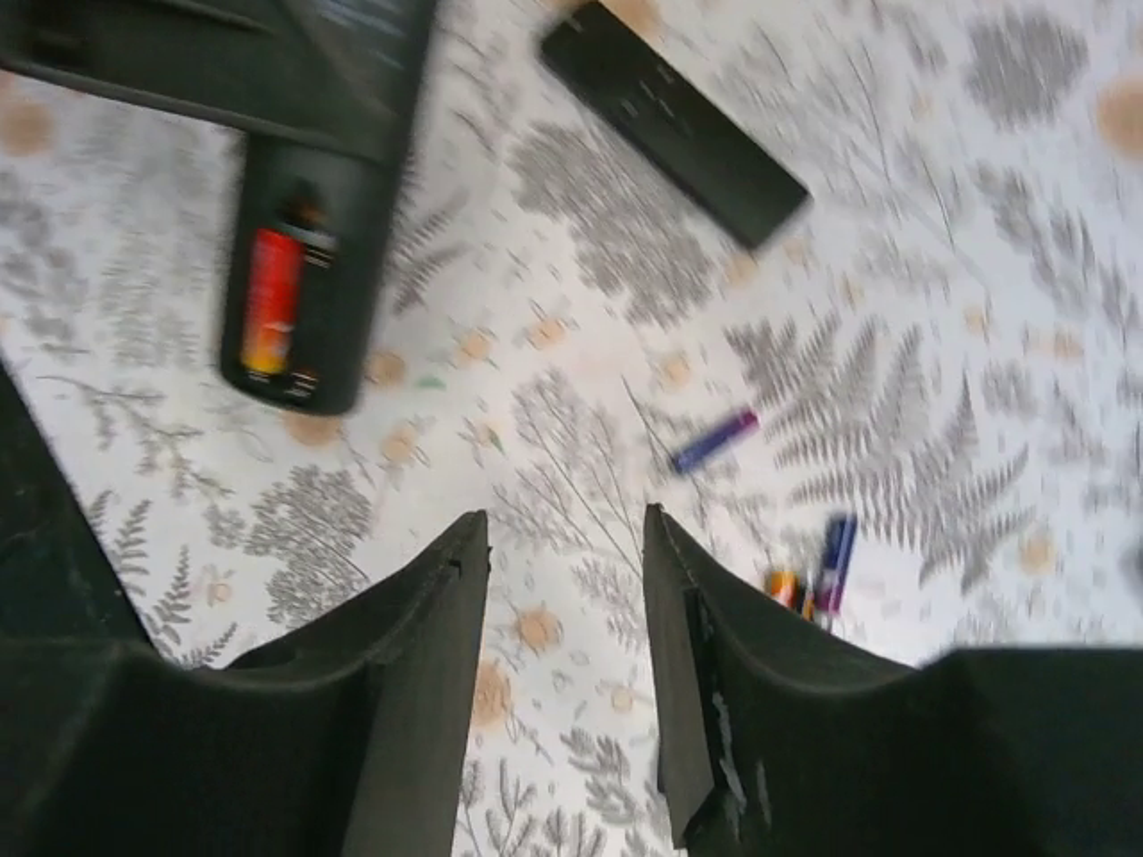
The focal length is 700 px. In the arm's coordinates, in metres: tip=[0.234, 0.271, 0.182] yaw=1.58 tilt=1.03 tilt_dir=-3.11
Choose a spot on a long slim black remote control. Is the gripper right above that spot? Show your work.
Long slim black remote control: at (600, 61)
Going straight down, the gripper lands at: (586, 536)
Error right in the image ≈ 0.009 m
Error up in the image ≈ 0.222 m
Image right, in the arm's axes = (cos(yaw), sin(yaw)) = (cos(1.58), sin(1.58)) = (-0.009, 1.000)
Image up, in the arm's axes = (-sin(yaw), cos(yaw)) = (-1.000, -0.009)
Move = error right · image right + error up · image up = 0.009 · (-0.009, 1.000) + 0.222 · (-1.000, -0.009) = (-0.222, 0.007) m
Target = tip + move = (0.234, 0.271) + (-0.222, 0.007) = (0.012, 0.278) m
Length of the move = √((-0.222)² + 0.007²) = 0.222 m
Lined up (within 0.02 m)? 0.222 ≥ 0.02, so no
